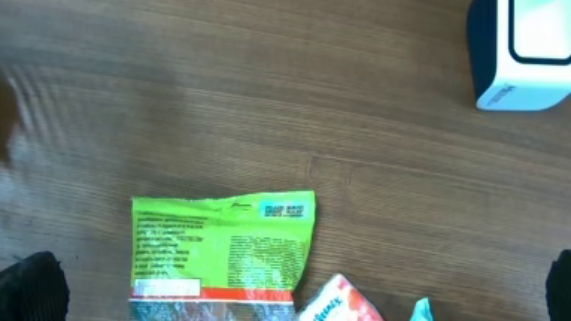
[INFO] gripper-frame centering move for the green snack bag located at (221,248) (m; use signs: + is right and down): -0.066, 0.183
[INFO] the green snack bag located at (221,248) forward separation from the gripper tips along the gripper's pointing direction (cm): 20.9
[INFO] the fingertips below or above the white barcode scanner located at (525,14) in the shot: below
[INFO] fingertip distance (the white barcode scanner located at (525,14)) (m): 0.403
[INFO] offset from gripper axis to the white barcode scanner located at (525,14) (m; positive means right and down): 0.192, 0.043
